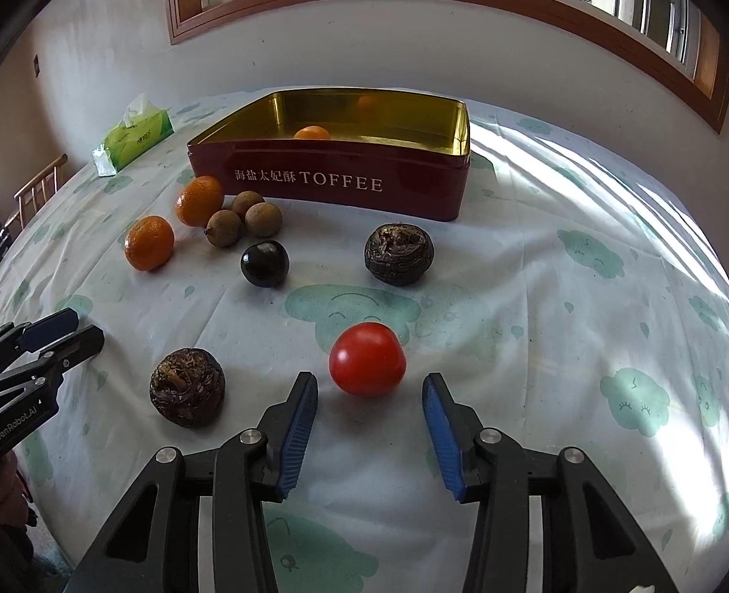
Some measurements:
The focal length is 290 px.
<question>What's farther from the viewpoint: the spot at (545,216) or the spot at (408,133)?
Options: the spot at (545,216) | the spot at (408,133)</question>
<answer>the spot at (408,133)</answer>
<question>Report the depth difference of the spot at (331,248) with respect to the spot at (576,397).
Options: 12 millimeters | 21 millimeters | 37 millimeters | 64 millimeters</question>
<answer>64 millimeters</answer>
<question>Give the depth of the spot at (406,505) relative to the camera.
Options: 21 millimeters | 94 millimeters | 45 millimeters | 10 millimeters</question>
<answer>94 millimeters</answer>
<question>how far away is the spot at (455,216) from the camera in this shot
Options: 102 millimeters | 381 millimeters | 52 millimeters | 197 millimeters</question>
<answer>197 millimeters</answer>
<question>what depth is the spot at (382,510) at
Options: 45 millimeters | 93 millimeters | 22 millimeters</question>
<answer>93 millimeters</answer>
